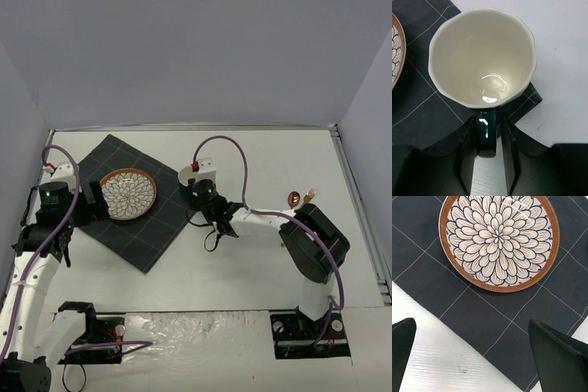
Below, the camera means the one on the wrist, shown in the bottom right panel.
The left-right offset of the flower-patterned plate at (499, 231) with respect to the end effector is 4.1 centimeters to the right.
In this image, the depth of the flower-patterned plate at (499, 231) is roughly 34.0 centimeters.
